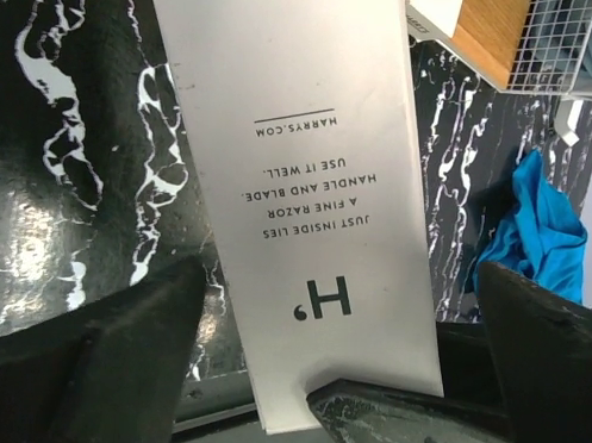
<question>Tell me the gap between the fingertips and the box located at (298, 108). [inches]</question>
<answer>2.4 inches</answer>
